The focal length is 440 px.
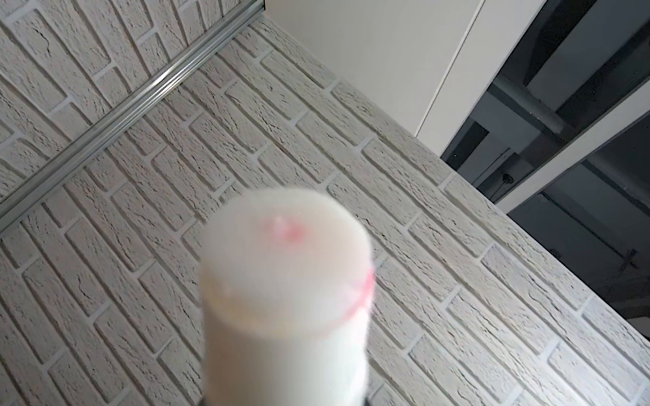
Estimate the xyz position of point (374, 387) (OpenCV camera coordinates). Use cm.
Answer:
(6.7, 24.6, 67.5)

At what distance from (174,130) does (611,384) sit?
0.78 metres

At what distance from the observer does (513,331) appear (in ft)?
2.31

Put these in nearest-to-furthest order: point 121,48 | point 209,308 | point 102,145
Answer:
point 209,308 < point 121,48 < point 102,145

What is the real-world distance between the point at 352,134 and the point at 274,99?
15.9cm

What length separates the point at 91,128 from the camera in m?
0.74

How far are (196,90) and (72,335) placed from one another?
441 mm

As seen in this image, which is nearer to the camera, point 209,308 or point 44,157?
point 209,308

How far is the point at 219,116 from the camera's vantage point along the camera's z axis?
78.8 cm

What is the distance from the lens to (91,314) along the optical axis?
68.4 centimetres

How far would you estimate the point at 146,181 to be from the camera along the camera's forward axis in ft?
2.46

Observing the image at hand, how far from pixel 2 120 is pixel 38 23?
0.15 m

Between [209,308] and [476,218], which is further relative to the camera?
[476,218]

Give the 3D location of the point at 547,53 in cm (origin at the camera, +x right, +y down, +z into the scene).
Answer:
(110.4, -71.2, 226.1)

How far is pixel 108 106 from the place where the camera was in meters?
0.74

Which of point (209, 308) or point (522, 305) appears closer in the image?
point (209, 308)

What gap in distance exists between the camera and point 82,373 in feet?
2.16

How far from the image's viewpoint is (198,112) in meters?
0.79

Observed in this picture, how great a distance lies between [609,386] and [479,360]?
0.18m

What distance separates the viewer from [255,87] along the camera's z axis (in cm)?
80.8

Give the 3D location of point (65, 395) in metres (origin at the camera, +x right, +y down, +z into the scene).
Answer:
(-0.390, 0.265, 0.650)

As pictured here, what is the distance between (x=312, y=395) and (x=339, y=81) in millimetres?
792

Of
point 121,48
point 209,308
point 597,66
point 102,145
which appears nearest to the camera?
point 209,308
